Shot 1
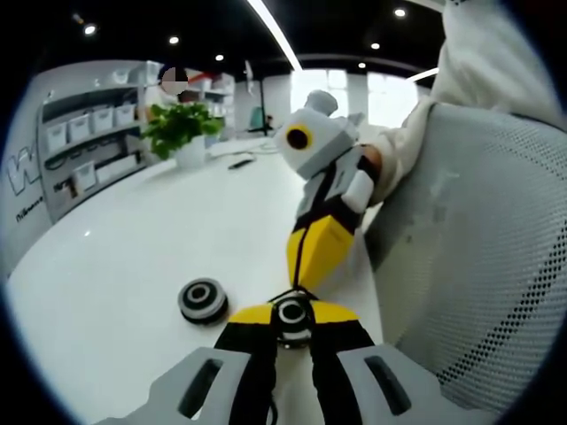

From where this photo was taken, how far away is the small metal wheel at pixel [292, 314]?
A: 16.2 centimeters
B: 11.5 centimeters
B
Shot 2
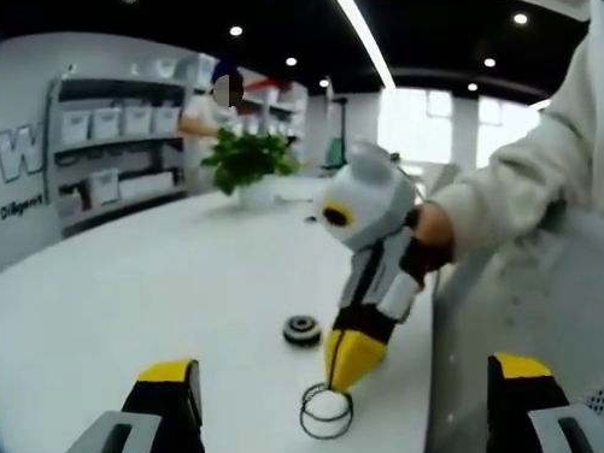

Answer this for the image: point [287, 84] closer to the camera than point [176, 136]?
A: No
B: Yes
A
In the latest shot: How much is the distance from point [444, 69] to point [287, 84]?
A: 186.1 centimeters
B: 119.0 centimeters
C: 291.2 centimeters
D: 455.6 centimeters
C
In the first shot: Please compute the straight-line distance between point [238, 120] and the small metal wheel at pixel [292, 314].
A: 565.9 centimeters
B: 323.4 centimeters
A
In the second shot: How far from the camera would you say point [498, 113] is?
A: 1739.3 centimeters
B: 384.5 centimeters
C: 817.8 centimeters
B
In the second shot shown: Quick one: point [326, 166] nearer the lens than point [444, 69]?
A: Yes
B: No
A
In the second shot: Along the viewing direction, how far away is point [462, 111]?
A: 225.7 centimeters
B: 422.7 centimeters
B
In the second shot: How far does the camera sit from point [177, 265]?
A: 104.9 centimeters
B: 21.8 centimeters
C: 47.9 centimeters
C
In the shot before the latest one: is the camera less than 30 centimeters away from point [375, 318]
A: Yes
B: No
A
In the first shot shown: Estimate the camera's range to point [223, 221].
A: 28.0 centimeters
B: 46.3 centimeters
A
